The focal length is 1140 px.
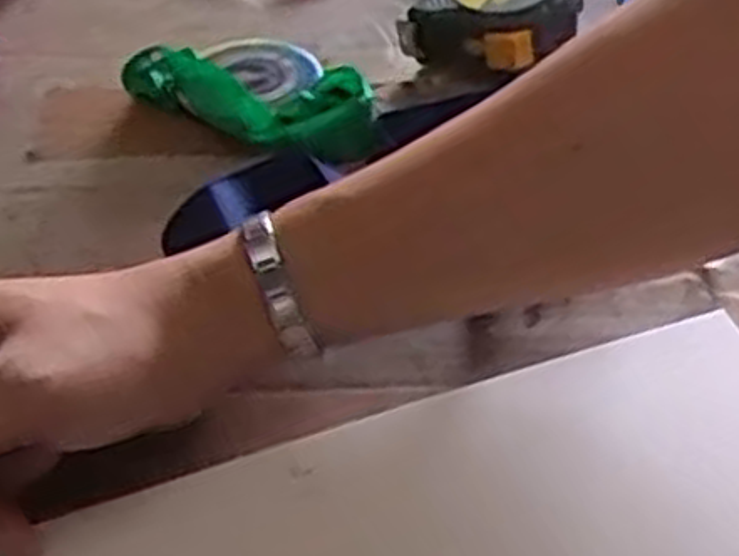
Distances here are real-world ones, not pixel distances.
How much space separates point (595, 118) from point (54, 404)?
0.17 m

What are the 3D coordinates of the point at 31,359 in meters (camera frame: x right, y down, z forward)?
(-0.090, 0.022, 0.314)

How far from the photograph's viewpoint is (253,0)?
0.56 m

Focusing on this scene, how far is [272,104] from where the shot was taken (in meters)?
0.49

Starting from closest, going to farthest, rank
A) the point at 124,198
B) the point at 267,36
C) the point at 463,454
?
the point at 463,454, the point at 124,198, the point at 267,36

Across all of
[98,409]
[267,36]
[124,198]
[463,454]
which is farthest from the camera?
[267,36]

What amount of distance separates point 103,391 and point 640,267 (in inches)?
6.44

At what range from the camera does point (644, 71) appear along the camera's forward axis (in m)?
0.32

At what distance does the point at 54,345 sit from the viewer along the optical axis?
32.0 cm

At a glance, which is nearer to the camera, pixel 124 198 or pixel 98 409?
pixel 98 409

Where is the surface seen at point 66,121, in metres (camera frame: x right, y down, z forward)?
(-0.128, -0.066, 0.508)

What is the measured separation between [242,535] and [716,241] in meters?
0.17

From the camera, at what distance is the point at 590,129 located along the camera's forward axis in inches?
12.87

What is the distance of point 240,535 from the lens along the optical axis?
13.84 inches

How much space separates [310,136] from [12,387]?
0.19 m

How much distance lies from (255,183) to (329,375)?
8.3cm

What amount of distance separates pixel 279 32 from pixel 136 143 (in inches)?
3.85

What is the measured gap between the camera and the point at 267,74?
0.51 m

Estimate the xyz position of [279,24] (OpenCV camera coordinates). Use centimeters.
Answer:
(-4.1, -11.8, 55.1)

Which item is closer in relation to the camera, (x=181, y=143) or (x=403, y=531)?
(x=403, y=531)

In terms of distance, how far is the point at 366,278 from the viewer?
1.136 feet

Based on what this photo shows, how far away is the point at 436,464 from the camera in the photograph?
36.1 centimetres

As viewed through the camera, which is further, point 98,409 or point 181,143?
point 181,143
